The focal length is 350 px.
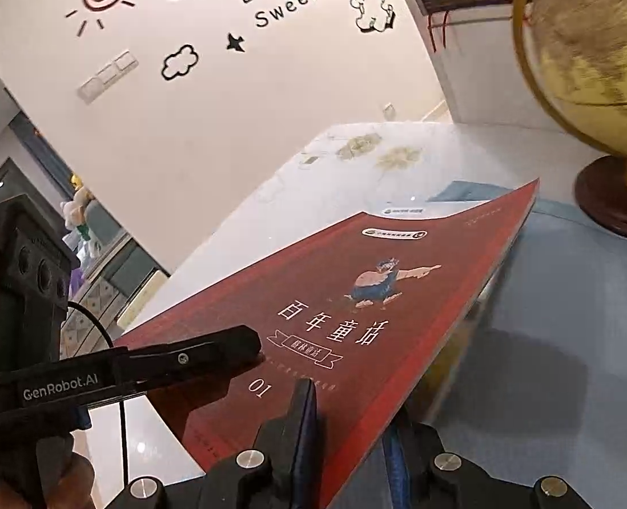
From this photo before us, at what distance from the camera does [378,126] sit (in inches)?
25.52

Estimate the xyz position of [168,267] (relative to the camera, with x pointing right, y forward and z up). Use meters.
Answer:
(-0.627, 1.437, -0.041)

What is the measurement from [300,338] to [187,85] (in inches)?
56.69

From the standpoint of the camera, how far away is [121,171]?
122.4 centimetres

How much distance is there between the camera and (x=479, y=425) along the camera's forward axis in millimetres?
195

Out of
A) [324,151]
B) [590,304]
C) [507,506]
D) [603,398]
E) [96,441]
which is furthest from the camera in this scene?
[324,151]

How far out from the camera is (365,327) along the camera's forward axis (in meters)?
0.151

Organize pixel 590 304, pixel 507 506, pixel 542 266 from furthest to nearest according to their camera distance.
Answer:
1. pixel 542 266
2. pixel 590 304
3. pixel 507 506

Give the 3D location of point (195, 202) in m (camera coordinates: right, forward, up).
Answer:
(-0.498, 1.428, 0.227)

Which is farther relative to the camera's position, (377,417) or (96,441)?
(96,441)

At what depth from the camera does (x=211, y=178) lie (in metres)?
1.437

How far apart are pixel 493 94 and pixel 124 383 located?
0.540 metres

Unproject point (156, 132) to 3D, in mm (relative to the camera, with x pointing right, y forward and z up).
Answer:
(-631, 1257, 505)

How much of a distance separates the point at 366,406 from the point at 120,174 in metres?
1.416

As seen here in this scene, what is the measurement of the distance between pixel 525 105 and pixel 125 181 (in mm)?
1336

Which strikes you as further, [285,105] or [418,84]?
[418,84]

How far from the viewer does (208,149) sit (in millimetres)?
1400

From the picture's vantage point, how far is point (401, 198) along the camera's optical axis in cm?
43.6

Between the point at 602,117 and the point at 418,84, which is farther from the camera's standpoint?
the point at 418,84

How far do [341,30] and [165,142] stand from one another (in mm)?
1094

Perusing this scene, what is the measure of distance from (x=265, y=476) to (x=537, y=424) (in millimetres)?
195

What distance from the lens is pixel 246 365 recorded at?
0.158 metres

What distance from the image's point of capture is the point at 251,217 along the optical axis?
61.8 cm
